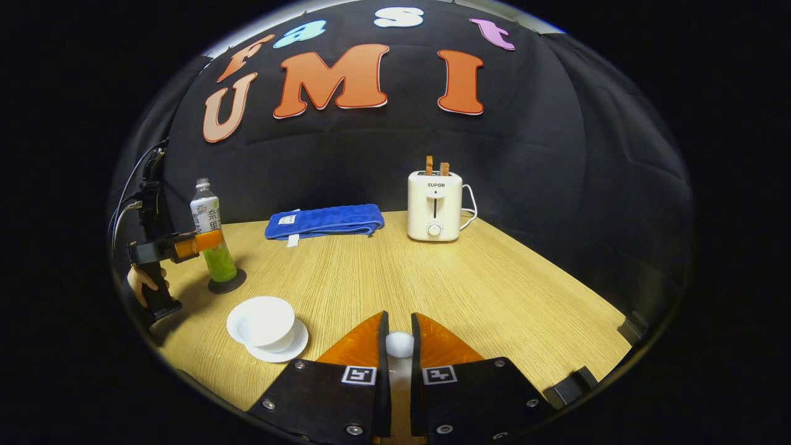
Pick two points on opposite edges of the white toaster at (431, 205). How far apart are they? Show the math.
Physical size ≈ 12.1 cm
Opposite edges: (408, 205), (461, 206)
Size in pixels = √((461 - 408)² + (206 - 205)²) = 53 px
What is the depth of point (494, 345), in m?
0.162
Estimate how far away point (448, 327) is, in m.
0.202
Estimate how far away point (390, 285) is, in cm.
30.0
